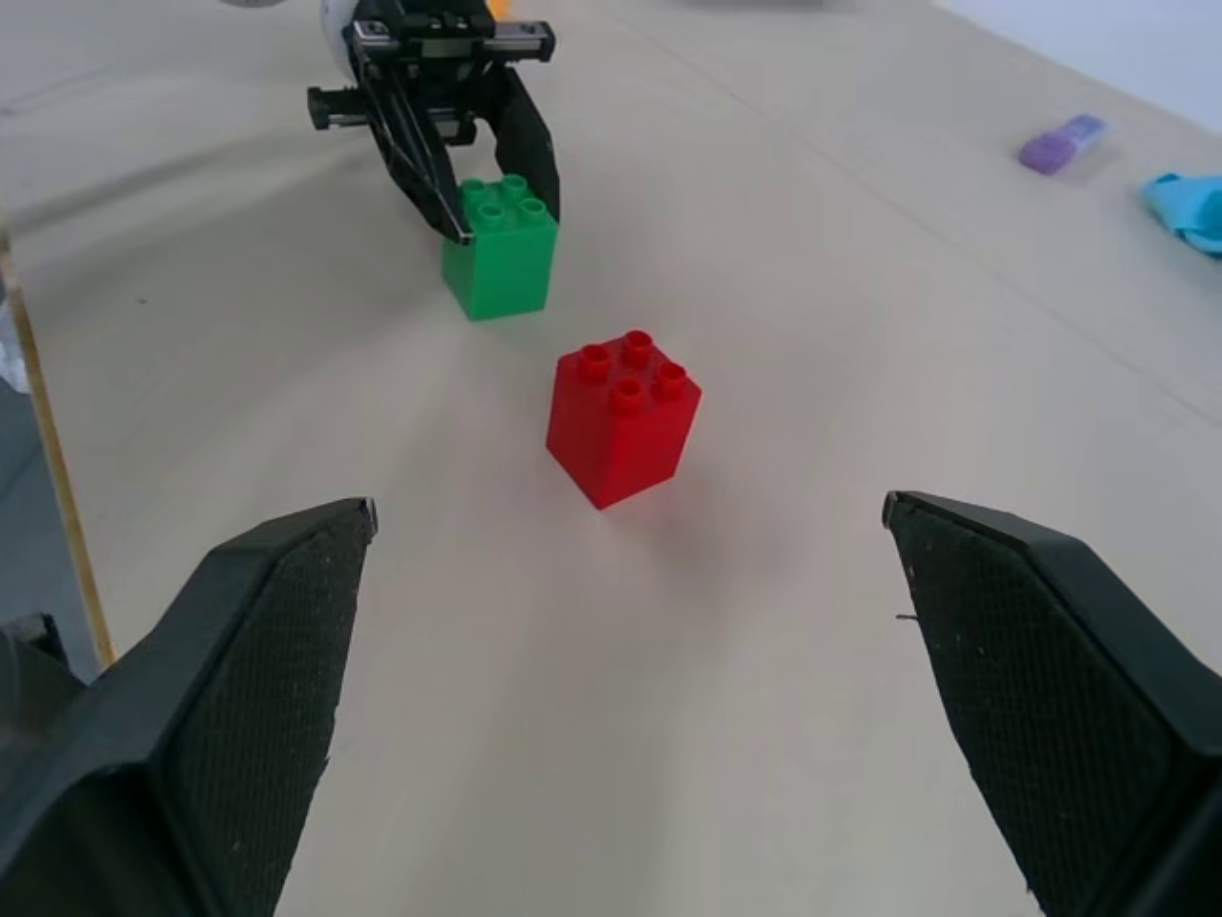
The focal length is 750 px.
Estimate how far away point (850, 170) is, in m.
0.440
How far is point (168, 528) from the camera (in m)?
0.207
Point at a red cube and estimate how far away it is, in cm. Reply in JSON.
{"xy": [623, 419], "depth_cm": 20.8}
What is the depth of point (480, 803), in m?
0.168
